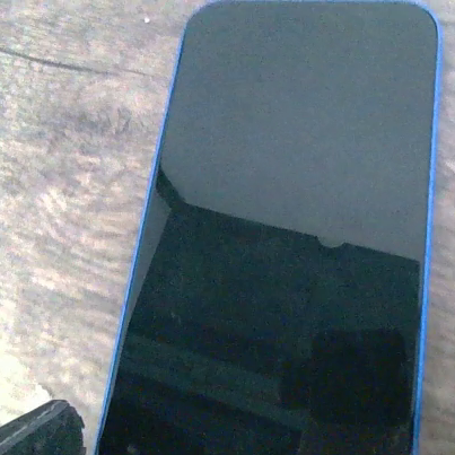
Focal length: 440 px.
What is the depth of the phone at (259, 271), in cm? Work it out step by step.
Actual span: about 7.1 cm
Edge pixels: (133, 263), (426, 283)
Apparent span = sqrt((426 - 133)^2 + (283 - 263)^2) = 294 px
Distance from the camera = focal length * actual span / apparent span = 440 * 7.1 / 294 = 10.6 cm
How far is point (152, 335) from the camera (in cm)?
10.6
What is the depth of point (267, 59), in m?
0.120
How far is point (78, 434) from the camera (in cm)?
9.5
